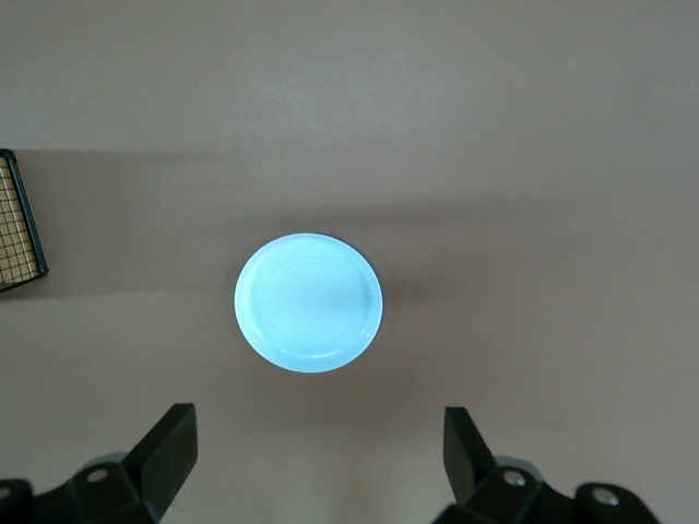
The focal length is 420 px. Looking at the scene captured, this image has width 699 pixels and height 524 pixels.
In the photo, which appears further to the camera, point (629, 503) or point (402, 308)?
point (402, 308)

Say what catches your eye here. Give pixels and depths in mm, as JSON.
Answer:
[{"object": "plate", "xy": [309, 304], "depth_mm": 550}]

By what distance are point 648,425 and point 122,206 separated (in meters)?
0.77

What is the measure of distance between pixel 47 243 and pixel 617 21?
726 millimetres

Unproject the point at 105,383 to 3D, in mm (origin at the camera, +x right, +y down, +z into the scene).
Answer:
(-343, 167, 581)

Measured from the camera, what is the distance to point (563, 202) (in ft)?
1.69

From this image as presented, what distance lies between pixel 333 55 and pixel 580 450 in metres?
0.63

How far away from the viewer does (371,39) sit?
0.47 metres

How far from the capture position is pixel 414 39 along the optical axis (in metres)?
0.47

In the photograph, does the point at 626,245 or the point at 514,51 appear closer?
the point at 514,51

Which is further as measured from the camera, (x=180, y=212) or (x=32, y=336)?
(x=32, y=336)

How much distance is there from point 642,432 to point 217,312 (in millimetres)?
621

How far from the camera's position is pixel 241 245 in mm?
531

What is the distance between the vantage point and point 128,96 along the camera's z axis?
485 mm

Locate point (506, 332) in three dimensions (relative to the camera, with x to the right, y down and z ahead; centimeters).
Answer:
(20.5, 9.1, 56.0)

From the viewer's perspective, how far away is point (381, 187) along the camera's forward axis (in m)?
0.51

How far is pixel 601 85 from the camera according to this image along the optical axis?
48.1 cm

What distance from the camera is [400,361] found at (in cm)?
57.2
